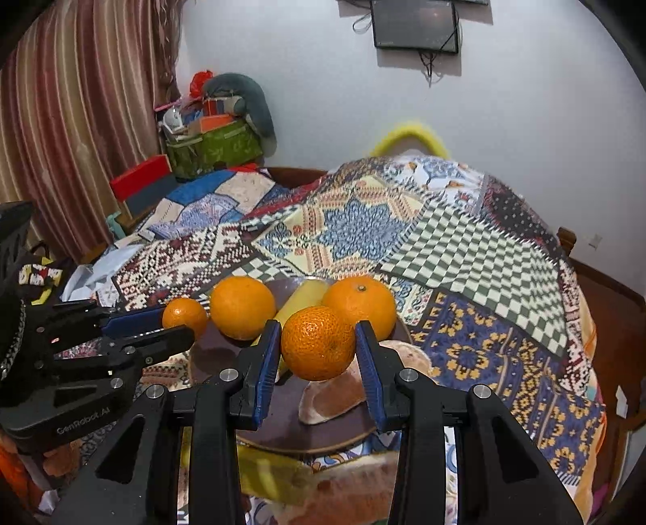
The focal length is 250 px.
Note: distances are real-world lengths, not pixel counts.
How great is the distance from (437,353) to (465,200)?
29.8 cm

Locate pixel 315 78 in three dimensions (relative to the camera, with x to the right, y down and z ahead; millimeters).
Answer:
(-3, -1033, 1074)

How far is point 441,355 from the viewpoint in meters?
0.18

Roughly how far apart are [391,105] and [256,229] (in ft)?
3.61

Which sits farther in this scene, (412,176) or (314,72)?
(314,72)

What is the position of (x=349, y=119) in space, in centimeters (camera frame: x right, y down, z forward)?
(17.8, -80.0, 116.8)

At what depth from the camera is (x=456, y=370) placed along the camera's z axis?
17.2 centimetres

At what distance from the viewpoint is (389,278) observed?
0.890ft

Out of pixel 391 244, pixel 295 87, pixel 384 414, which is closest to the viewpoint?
pixel 384 414

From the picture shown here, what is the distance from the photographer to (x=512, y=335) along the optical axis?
188 mm

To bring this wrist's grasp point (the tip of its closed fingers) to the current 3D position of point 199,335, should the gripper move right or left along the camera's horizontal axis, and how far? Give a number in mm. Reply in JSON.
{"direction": "left", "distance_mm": 80}

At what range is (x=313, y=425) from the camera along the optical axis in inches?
5.84

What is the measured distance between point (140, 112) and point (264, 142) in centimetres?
93.1

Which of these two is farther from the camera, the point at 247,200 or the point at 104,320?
the point at 247,200

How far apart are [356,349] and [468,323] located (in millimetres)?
162

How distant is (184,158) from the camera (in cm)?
132.3

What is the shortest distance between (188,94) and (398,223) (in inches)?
78.24

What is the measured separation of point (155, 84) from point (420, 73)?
1.72m

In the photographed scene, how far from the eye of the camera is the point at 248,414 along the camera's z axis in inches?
2.53

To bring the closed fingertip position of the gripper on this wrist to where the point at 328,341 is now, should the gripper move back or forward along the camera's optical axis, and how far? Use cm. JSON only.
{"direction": "back", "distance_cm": 2.5}

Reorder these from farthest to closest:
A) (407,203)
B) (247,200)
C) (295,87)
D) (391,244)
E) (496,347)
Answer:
(295,87) → (247,200) → (407,203) → (391,244) → (496,347)

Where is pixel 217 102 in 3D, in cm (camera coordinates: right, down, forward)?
(-61.2, -102.8, 121.4)

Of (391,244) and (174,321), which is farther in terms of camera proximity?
(391,244)

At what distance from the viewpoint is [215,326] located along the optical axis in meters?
0.22

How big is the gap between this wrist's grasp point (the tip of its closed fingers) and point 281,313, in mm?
89

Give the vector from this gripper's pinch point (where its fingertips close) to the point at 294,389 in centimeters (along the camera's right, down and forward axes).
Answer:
(-1.8, 5.8, 5.1)

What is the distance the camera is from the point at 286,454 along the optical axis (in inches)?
4.80
